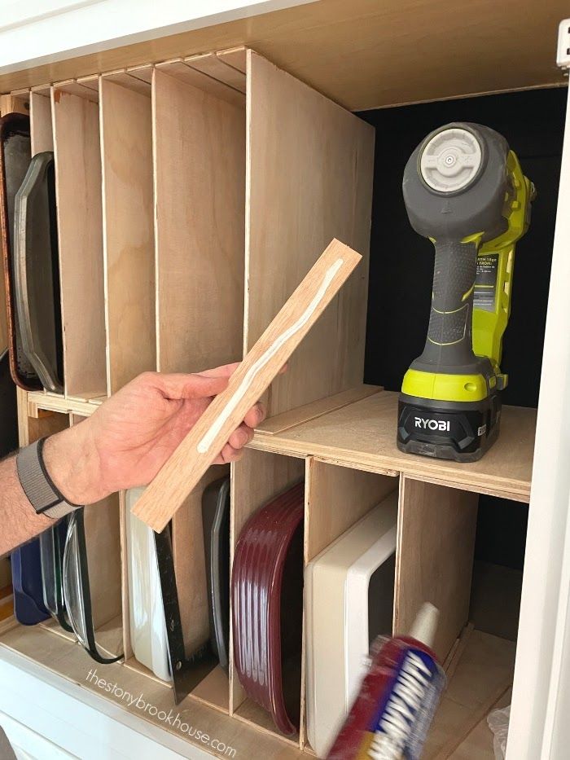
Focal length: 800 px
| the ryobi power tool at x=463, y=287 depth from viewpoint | 65 cm |
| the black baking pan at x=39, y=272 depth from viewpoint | 86 cm |
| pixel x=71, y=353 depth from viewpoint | 88 cm |
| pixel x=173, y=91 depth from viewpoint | 77 cm |
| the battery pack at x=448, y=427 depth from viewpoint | 65 cm |
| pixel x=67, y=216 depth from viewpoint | 85 cm |
